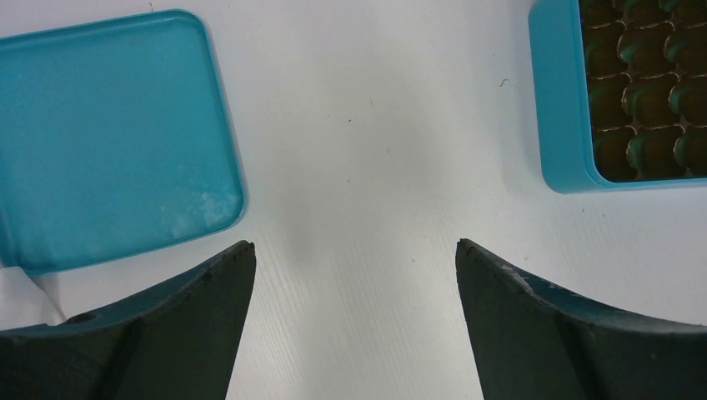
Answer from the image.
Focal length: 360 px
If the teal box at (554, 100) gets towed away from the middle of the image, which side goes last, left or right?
left
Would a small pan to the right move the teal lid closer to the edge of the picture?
yes
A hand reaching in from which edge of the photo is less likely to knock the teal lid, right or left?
right
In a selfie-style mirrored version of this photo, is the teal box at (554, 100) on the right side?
no
